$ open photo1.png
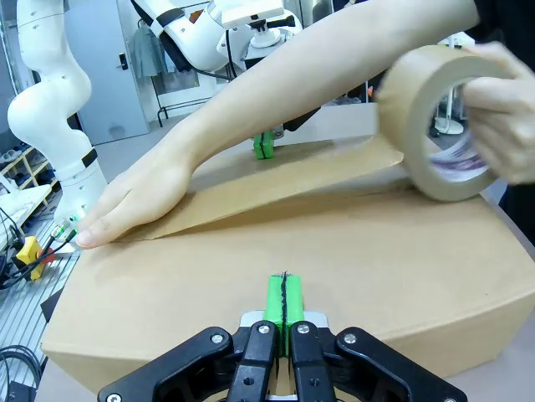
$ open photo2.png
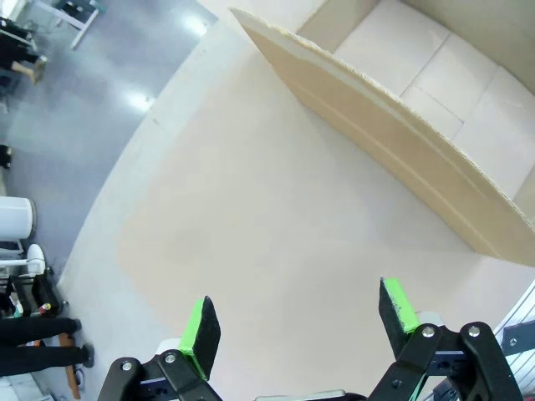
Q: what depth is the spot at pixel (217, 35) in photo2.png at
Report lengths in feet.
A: The distance between the lens and the spot at pixel (217, 35) in photo2.png is 5.3ft.
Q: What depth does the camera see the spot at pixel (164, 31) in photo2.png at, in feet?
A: The spot at pixel (164, 31) in photo2.png is at a depth of 5.9ft.
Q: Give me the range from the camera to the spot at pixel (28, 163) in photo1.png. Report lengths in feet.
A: Along the camera's viewing axis, the spot at pixel (28, 163) in photo1.png is 8.7ft out.
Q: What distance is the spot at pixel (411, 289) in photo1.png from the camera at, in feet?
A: The estimated depth of the spot at pixel (411, 289) in photo1.png from the camera is 0.5ft.
